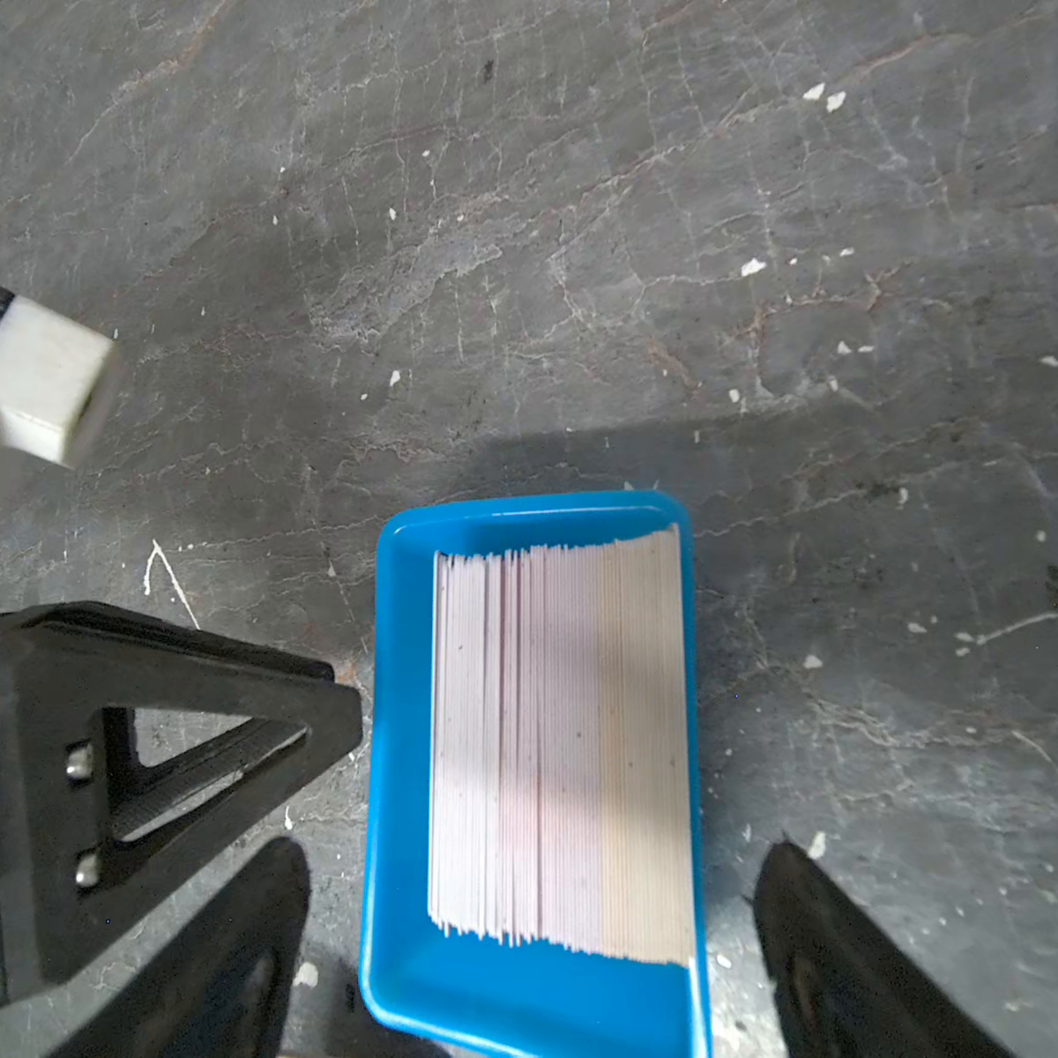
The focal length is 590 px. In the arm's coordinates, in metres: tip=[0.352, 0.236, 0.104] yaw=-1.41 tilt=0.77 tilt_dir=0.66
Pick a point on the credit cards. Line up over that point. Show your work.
Credit cards: pixel (557, 750)
Spot straight below the gripper: (621, 809)
Gap right in the image ~ -0.014 m
Gap up in the image ~ 0.011 m
Image right, in the arm's axes = (cos(yaw), sin(yaw)) = (cos(-1.41), sin(-1.41)) = (0.160, -0.987)
Image up, in the arm's axes = (-sin(yaw), cos(yaw)) = (0.987, 0.160)
Move = gap right * image right + gap up * image up = -0.014 * (0.160, -0.987) + 0.011 * (0.987, 0.160) = (0.009, 0.016) m
Goal = tip + move = (0.352, 0.236) + (0.009, 0.016) = (0.361, 0.252) m
Distance to move = sqrt(0.009**2 + 0.016**2) = 0.018 m
Lined up to begin with (within 0.02 m)? 0.018 < 0.02, so yes
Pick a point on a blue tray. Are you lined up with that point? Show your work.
Blue tray: pixel (397, 733)
Spot straight below the gripper: (621, 809)
Gap right in the image ~ -0.068 m
Gap up in the image ~ 0.010 m
Image right, in the arm's axes = (cos(yaw), sin(yaw)) = (cos(-1.41), sin(-1.41)) = (0.160, -0.987)
Image up, in the arm's axes = (-sin(yaw), cos(yaw)) = (0.987, 0.160)
Move = gap right * image right + gap up * image up = -0.068 * (0.160, -0.987) + 0.010 * (0.987, 0.160) = (-0.001, 0.069) m
Goal = tip + move = (0.352, 0.236) + (-0.001, 0.069) = (0.351, 0.305) m
Distance to move = sqrt((-0.001)**2 + 0.069**2) = 0.069 m
Lined up (within 0.02 m)? 0.069 >= 0.02, so no
